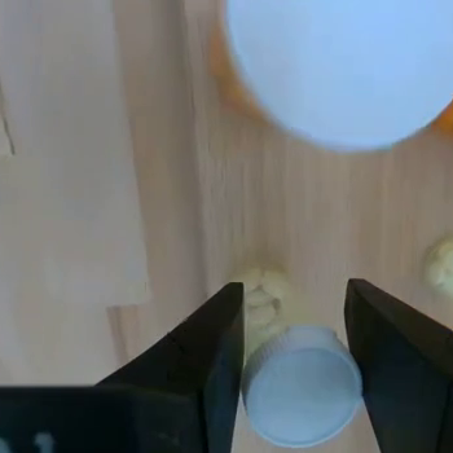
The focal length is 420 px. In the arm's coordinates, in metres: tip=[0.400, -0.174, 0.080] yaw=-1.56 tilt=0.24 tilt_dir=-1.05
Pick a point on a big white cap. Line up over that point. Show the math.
Big white cap: pixel (352, 51)
Spot straight below the gripper: (296, 299)
Offset right in the image ≈ -0.001 m
Offset up in the image ≈ 0.055 m
Image right, in the arm's axes = (cos(yaw), sin(yaw)) = (cos(-1.56), sin(-1.56)) = (0.011, -1.000)
Image up, in the arm's axes = (-sin(yaw), cos(yaw)) = (1.000, 0.011)
Move = offset right × image right + offset up × image up = -0.001 × (0.011, -1.000) + 0.055 × (1.000, 0.011) = (0.055, 0.002) m
Goal = tip + move = (0.400, -0.174) + (0.055, 0.002) = (0.455, -0.172) m
Distance to move = √(0.055² + 0.002²) = 0.055 m
Lined up to begin with (within 0.02 m)? 0.055 ≥ 0.02, so no
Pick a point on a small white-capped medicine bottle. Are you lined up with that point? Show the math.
Small white-capped medicine bottle: pixel (302, 387)
Spot straight below the gripper: (296, 299)
Offset right in the image ≈ -0.006 m
Offset up in the image ≈ -0.009 m
Image right, in the arm's axes = (cos(yaw), sin(yaw)) = (cos(-1.56), sin(-1.56)) = (0.011, -1.000)
Image up, in the arm's axes = (-sin(yaw), cos(yaw)) = (1.000, 0.011)
Move = offset right × image right + offset up × image up = -0.006 × (0.011, -1.000) + (-0.009) × (1.000, 0.011) = (-0.009, 0.006) m
Goal = tip + move = (0.400, -0.174) + (-0.009, 0.006) = (0.391, -0.168) m
Distance to move = √((-0.009)² + 0.006²) = 0.011 m
Lined up (within 0.02 m)? 0.011 < 0.02, so yes
